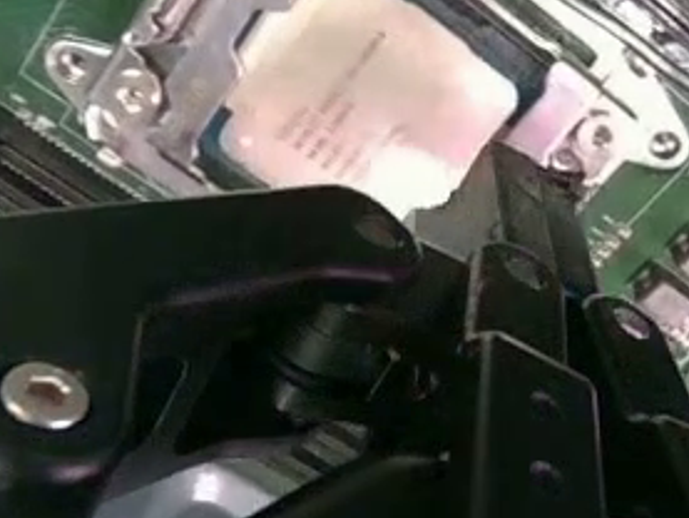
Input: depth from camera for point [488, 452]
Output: Around 0.082 m
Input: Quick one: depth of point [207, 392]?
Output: Around 0.106 m
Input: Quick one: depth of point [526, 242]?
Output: Around 0.140 m
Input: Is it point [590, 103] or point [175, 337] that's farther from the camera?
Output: Point [590, 103]
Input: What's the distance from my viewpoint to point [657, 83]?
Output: Around 0.173 m
